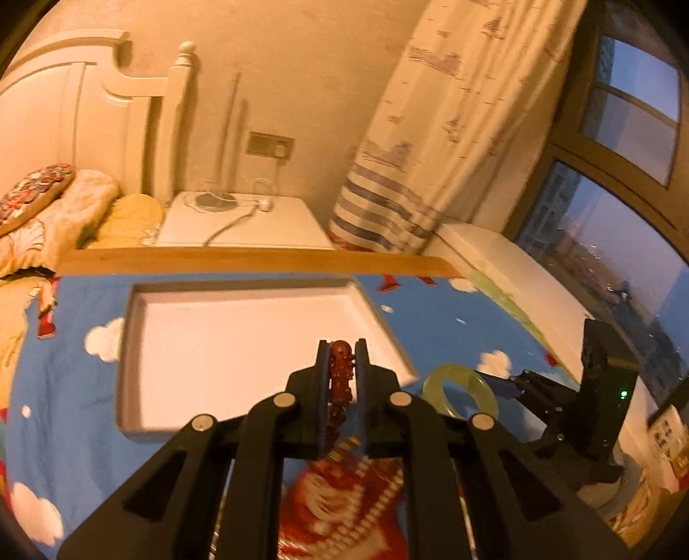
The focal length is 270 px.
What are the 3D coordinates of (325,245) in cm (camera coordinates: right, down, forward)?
(-5.7, -10.3, 80.5)

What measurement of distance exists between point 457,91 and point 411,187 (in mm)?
352

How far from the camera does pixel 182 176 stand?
2.652ft

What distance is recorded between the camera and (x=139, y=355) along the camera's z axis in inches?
7.80

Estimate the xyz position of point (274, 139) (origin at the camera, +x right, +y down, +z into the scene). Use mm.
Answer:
(-260, -526, 877)

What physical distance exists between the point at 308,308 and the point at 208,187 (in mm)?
817

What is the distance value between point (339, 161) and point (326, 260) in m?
0.746

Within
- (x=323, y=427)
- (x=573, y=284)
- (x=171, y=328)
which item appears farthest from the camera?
(x=573, y=284)

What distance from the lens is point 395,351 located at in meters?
0.302

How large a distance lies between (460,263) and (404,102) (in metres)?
0.510

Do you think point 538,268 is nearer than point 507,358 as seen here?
No

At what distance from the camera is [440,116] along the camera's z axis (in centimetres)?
65.5

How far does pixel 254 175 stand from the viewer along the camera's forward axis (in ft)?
3.064

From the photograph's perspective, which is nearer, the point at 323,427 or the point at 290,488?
the point at 323,427

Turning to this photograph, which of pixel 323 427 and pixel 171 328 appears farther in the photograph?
pixel 171 328

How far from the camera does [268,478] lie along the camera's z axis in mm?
44

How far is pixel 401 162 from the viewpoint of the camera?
761mm

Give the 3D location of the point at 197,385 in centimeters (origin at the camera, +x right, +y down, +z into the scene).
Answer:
(-13.5, 9.6, 20.6)

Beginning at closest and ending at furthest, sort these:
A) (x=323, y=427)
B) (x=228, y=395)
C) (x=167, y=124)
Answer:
1. (x=323, y=427)
2. (x=228, y=395)
3. (x=167, y=124)

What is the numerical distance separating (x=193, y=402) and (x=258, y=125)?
3.068ft

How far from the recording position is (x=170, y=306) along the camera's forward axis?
0.262m

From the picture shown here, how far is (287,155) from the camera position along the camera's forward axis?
939 mm

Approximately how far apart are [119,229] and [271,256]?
57.5 centimetres
